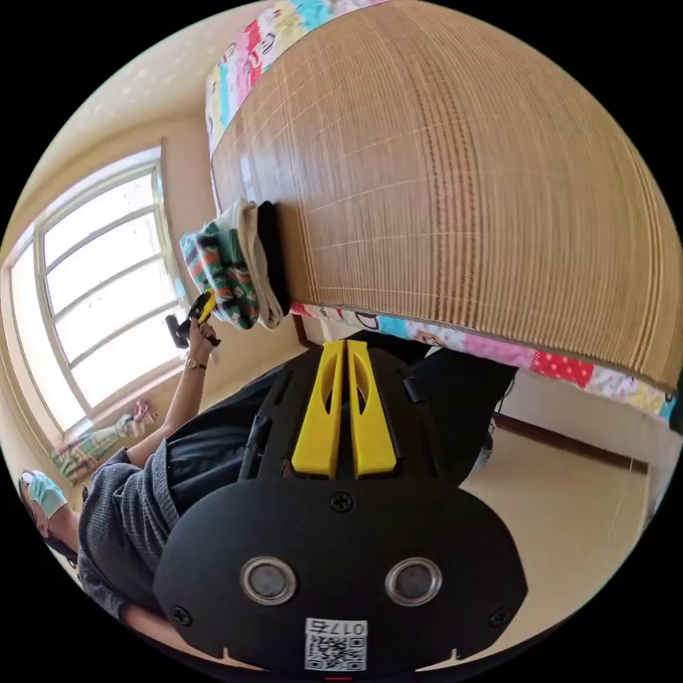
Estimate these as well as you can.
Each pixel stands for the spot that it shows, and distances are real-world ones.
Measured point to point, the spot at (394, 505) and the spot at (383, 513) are 0.4 centimeters apart.
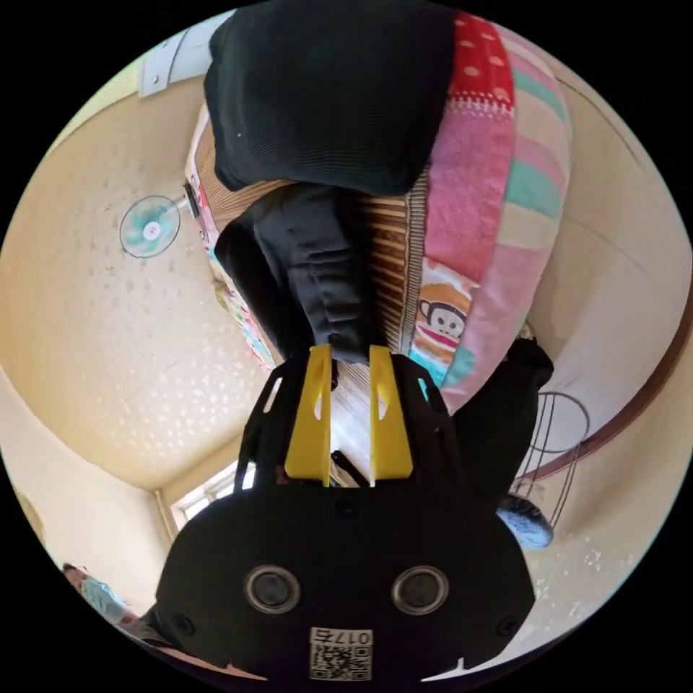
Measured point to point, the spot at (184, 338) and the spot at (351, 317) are 177.7 centimeters apart.
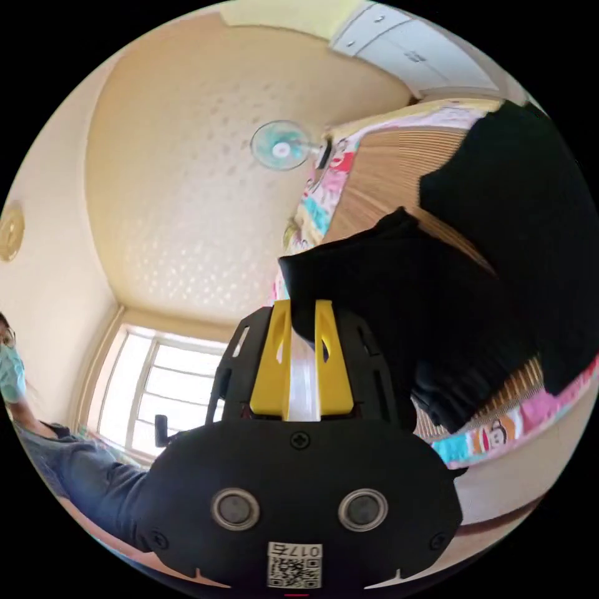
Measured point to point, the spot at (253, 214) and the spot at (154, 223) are 98.5 centimeters apart.
